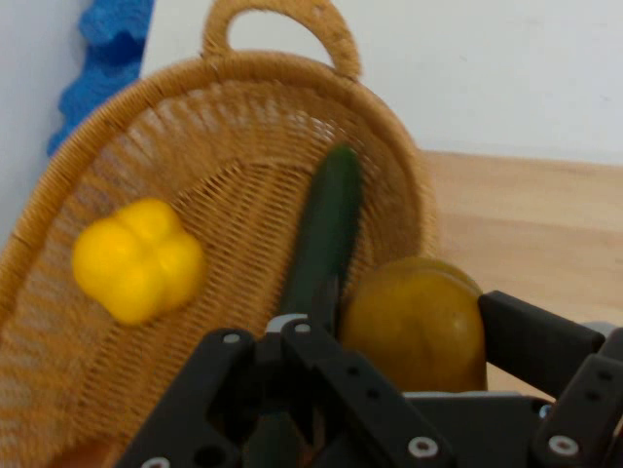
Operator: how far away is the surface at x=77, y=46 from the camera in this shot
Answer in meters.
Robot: 0.645 m.
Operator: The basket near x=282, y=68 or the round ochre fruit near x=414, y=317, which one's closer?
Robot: The round ochre fruit.
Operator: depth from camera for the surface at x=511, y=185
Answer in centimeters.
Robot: 38.9 cm.
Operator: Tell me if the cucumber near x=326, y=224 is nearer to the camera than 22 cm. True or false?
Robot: False.
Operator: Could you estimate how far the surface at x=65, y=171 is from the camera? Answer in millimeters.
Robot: 395 mm.
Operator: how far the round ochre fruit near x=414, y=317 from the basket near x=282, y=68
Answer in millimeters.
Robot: 250 mm.
